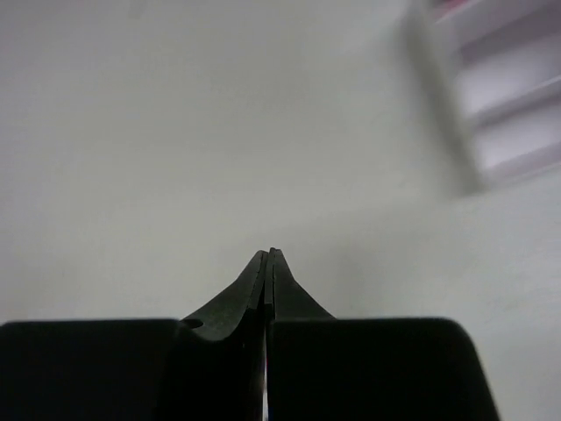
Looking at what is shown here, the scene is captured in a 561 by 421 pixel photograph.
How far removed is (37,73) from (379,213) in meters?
0.412

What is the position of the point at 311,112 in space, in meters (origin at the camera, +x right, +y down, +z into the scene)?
(0.026, -0.089, 0.309)

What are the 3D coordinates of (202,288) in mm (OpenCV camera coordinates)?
(-88, 82, 379)

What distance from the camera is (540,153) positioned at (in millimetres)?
262

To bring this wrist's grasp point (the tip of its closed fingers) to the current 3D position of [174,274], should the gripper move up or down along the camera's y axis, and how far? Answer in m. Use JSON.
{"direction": "down", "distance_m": 0.049}

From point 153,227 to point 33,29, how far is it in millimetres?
260

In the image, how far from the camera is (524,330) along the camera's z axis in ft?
0.947

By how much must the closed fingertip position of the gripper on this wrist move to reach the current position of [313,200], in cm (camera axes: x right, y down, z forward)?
(3.4, -3.1, 17.4)

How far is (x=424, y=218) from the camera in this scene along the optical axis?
297 mm

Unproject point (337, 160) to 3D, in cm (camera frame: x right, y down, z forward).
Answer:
(4.9, -4.7, 31.0)

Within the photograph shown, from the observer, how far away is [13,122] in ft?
1.372

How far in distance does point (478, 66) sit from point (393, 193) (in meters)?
0.116

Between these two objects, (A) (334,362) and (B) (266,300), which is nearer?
(A) (334,362)

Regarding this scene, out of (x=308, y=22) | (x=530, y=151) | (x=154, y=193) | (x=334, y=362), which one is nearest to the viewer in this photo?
(x=334, y=362)

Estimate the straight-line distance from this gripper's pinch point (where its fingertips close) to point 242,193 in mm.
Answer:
202

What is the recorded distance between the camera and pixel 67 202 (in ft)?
1.366

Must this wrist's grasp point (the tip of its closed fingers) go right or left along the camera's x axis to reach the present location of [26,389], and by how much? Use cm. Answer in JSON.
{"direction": "left", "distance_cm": 1.7}

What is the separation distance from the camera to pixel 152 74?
0.350 meters

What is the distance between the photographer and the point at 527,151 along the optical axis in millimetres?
264

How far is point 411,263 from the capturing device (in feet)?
1.006

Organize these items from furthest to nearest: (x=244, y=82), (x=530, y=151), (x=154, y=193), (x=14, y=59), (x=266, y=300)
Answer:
1. (x=14, y=59)
2. (x=154, y=193)
3. (x=244, y=82)
4. (x=530, y=151)
5. (x=266, y=300)

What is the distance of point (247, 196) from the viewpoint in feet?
1.124

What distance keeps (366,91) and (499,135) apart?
109mm

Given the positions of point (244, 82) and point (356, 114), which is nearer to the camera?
point (356, 114)

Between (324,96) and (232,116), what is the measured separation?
3.54 inches

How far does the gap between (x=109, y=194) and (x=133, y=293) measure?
0.120 m
